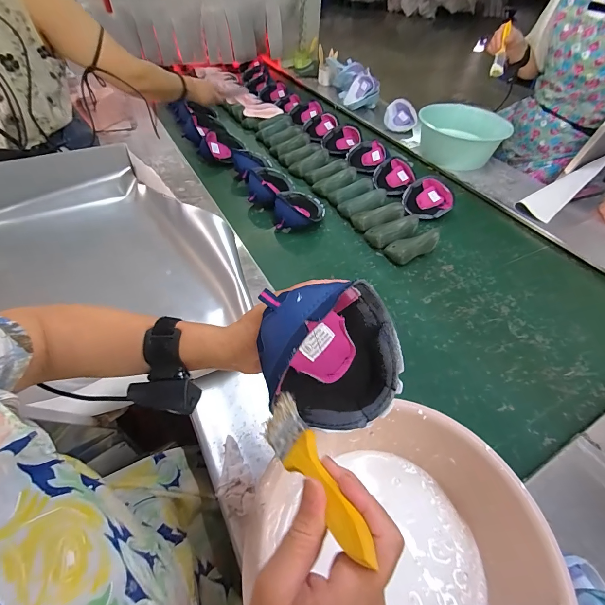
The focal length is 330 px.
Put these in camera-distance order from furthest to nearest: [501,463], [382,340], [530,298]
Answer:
[530,298] > [501,463] > [382,340]

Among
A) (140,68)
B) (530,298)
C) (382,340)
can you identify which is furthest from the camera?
(140,68)

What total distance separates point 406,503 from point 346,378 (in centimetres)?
23.3

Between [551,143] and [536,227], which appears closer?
[536,227]

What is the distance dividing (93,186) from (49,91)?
22.9 centimetres

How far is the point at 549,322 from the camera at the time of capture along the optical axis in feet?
2.425

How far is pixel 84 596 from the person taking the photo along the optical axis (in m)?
0.203

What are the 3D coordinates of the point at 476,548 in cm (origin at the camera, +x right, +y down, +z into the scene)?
(21.9, 31.0, 40.9)

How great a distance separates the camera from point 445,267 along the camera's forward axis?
0.848 m

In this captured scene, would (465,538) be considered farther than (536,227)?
No

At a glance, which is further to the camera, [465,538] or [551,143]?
[551,143]

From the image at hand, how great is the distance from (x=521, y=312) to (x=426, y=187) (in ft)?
1.561

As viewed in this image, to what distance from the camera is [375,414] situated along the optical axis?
1.083 ft

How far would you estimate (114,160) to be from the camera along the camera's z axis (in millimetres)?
868

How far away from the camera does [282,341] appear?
28.0 cm

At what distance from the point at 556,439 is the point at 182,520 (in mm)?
619

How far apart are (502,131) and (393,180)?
422 mm

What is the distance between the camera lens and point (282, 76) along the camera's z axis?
1.952 m

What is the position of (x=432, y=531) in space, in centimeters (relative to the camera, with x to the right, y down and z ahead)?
(16.8, 29.7, 42.2)

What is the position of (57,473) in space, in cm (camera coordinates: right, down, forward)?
(-18.7, 13.1, 25.1)

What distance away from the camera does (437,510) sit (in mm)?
436

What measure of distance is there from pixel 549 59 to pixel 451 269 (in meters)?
0.864

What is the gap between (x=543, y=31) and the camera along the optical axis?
1.069m
